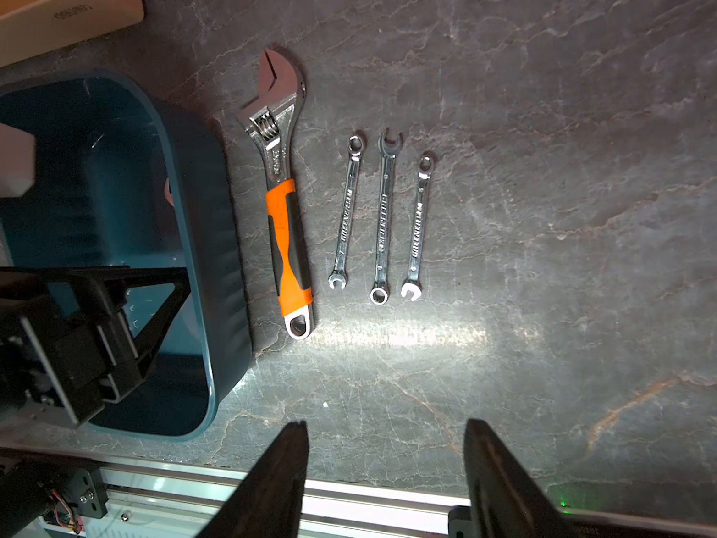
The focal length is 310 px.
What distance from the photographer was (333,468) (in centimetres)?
29.9

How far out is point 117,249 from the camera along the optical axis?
0.310m

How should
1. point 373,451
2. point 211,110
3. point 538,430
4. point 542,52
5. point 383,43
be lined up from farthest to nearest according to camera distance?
1. point 373,451
2. point 211,110
3. point 538,430
4. point 383,43
5. point 542,52

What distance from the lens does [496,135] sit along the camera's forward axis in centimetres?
19.7

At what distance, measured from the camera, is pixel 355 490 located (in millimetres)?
297

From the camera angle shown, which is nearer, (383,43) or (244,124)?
(383,43)

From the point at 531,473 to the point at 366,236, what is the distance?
0.729ft

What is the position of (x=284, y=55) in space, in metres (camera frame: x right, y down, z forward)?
(-0.053, -0.145, 0.228)

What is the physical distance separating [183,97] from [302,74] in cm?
10.6

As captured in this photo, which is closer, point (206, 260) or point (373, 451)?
point (206, 260)

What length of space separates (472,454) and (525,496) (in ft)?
0.083

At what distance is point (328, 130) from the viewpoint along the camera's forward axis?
0.754 ft

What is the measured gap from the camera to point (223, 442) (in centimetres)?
33.3

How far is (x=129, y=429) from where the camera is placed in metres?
0.263

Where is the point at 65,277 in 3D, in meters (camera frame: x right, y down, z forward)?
(-0.160, 0.004, 0.182)

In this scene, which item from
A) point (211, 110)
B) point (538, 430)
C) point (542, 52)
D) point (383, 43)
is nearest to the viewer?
point (542, 52)

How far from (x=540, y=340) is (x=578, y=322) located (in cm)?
2.8

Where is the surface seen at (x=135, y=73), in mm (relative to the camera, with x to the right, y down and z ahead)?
(-183, -151, 268)

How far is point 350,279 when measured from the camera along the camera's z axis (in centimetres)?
25.1

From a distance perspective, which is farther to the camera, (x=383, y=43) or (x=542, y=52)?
(x=383, y=43)

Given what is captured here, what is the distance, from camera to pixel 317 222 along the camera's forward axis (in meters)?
0.249

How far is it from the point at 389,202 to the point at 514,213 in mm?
88

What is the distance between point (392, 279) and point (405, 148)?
0.091 m
